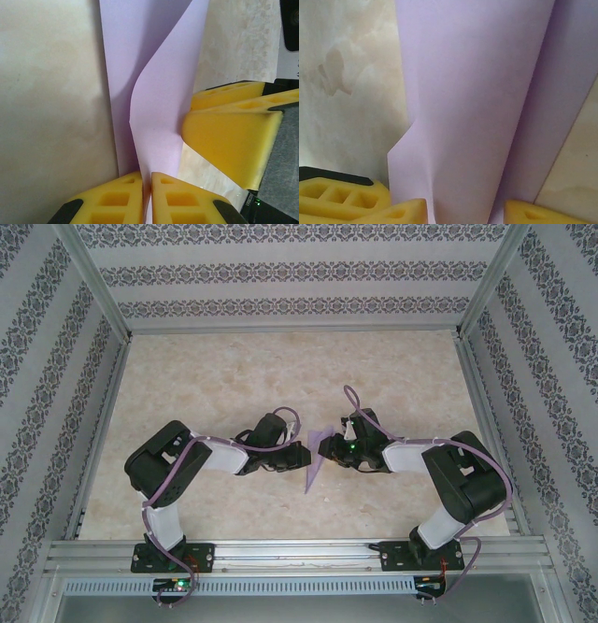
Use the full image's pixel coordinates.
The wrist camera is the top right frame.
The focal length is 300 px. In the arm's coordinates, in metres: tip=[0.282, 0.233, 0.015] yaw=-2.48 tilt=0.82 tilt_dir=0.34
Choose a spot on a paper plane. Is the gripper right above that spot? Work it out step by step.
Paper plane: pixel (489, 69)
Spot straight below the gripper: (468, 214)
Error right in the image ≈ 0.011 m
Error up in the image ≈ 0.046 m
Image right, in the arm's axes = (cos(yaw), sin(yaw)) = (cos(-2.48), sin(-2.48)) = (-0.789, -0.614)
Image up, in the arm's axes = (-sin(yaw), cos(yaw)) = (0.614, -0.789)
Move = error right × image right + error up × image up = 0.011 × (-0.789, -0.614) + 0.046 × (0.614, -0.789) = (0.020, -0.043) m
Goal = tip + move = (0.282, 0.233) + (0.020, -0.043) = (0.302, 0.190) m
Length of the move = √(0.020² + (-0.043)²) = 0.047 m
Lined up (within 0.02 m)? 0.047 ≥ 0.02, so no
